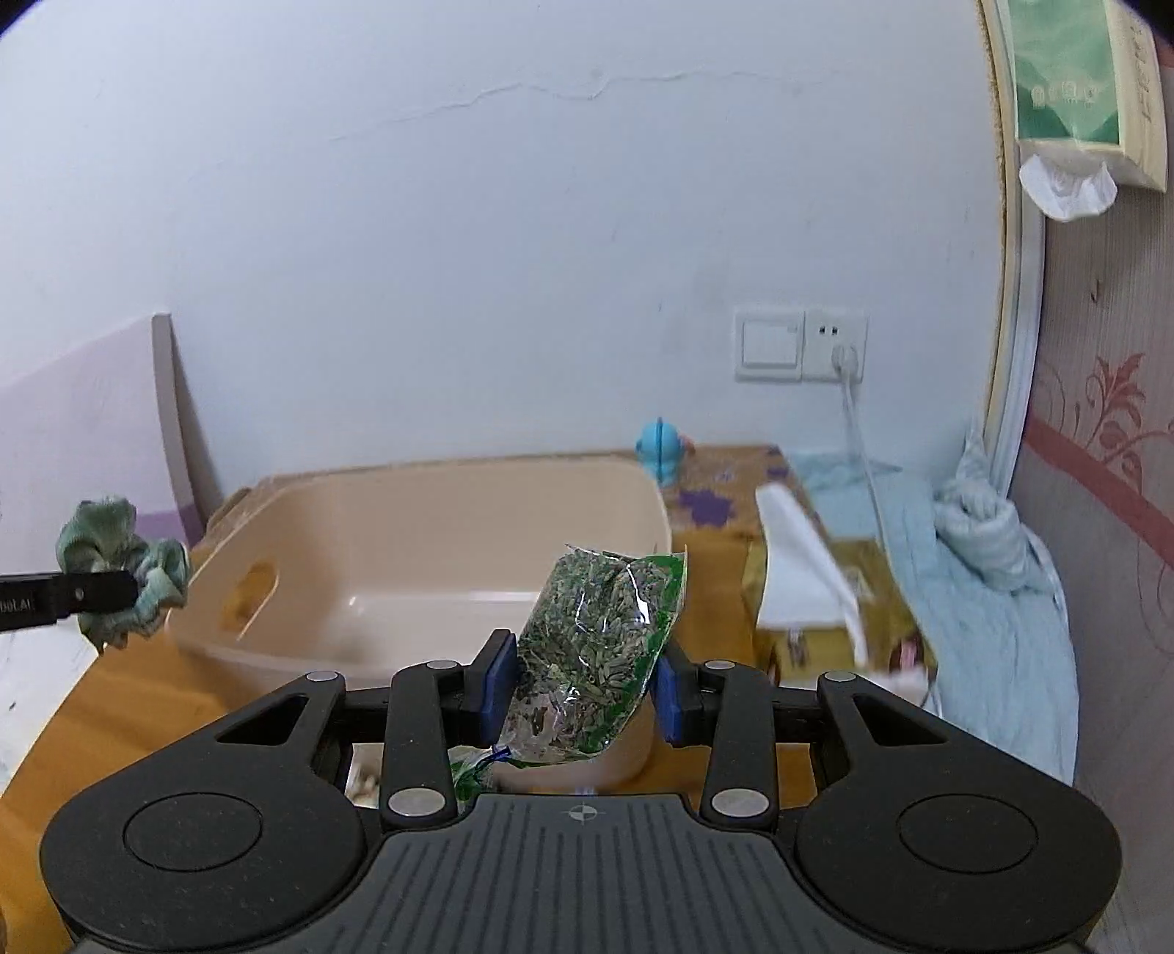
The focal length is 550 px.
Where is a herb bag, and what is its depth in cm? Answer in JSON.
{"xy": [601, 621], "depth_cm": 12.7}
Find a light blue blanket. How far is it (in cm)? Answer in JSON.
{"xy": [1004, 650], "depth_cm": 40.7}
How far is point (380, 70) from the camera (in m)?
0.454
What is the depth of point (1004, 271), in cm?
52.2
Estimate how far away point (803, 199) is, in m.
0.523
